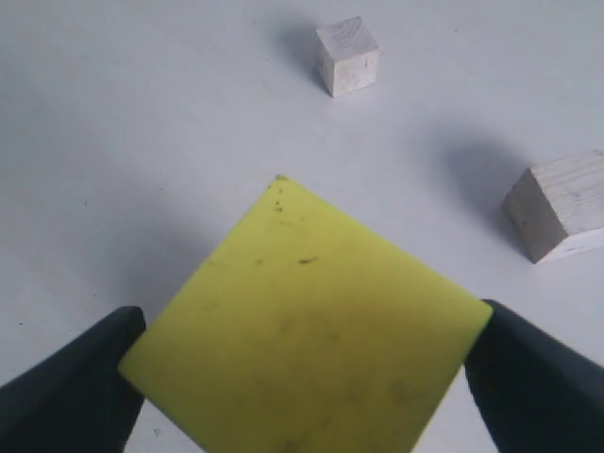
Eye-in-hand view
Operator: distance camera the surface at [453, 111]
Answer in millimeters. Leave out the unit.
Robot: 378
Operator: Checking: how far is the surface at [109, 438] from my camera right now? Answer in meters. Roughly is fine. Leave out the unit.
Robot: 0.10
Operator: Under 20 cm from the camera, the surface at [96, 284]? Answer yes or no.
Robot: no
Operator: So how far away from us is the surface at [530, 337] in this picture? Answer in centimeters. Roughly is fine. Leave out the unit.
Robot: 10
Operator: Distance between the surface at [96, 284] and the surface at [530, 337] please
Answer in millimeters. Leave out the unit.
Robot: 295
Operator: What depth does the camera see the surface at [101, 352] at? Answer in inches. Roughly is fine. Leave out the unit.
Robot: 4
